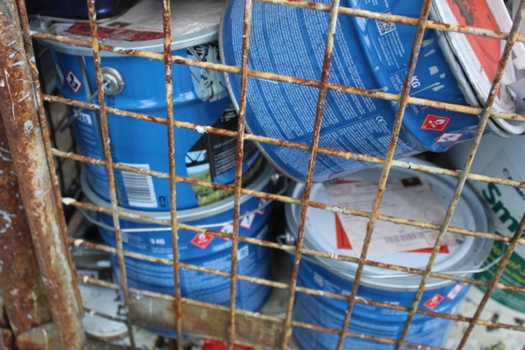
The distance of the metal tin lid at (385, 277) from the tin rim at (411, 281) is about 3.1 centimeters.
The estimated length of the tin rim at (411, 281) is 22.3 centimeters.
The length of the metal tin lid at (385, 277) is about 22.6 centimeters.
